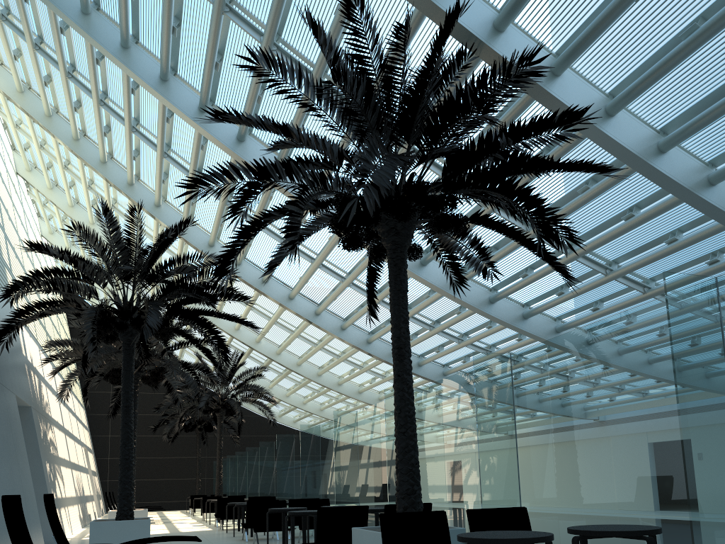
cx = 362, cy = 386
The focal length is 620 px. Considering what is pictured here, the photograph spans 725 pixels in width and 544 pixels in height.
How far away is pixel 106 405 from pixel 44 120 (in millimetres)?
19674

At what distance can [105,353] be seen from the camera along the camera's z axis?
52.4ft

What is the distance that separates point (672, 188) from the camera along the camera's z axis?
890cm

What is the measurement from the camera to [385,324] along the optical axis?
62.0 feet

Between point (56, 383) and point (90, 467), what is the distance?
883 cm

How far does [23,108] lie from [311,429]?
12.6m

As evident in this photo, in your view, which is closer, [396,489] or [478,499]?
[396,489]

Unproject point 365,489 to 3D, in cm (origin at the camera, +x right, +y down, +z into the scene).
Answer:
(6, 199, 1205)

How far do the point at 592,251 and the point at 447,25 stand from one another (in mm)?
6352

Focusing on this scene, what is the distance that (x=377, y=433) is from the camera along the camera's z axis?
11534 millimetres

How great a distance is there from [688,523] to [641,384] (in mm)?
1225

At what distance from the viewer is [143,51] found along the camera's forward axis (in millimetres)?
12759

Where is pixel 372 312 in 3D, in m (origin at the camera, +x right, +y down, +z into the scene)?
(0.16, -1.17, 9.75)

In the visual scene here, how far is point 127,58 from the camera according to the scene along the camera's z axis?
41.4ft

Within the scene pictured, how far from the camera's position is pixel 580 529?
4681 millimetres

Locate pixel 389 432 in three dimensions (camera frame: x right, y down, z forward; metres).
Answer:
(0.42, 0.72, 9.75)

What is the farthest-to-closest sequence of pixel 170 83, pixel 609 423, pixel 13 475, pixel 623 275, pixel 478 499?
pixel 170 83, pixel 623 275, pixel 13 475, pixel 478 499, pixel 609 423

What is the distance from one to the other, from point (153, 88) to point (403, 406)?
9.60m

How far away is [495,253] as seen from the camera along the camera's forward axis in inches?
502

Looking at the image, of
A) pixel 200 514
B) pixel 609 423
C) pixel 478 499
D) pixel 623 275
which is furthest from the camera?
pixel 200 514

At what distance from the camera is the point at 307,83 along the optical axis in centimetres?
683

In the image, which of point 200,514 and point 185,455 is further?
point 185,455

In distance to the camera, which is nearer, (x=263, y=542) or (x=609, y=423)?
(x=609, y=423)
